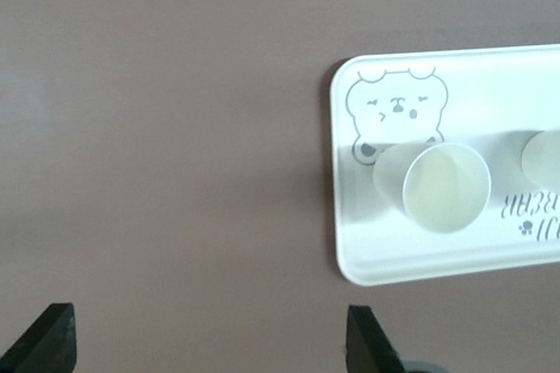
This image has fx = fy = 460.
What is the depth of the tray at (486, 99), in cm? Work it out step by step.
Real size ≈ 22.3 cm
Edge pixels: (470, 50), (483, 269)
Size in the image = √((483 − 470)² + (269 − 50)²) = 219 px
Depth = focal length × real size / size in the image = 460 × 22.3 / 219 = 46.8 cm
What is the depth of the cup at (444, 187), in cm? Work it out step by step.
Real size ≈ 9.3 cm
Edge pixels: (377, 187), (490, 187)
Size in the image = 490 − 377 = 113 px
Depth = focal length × real size / size in the image = 460 × 9.3 / 113 = 37.9 cm
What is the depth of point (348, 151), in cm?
44.2
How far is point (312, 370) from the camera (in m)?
0.468
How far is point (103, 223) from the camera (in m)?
0.425
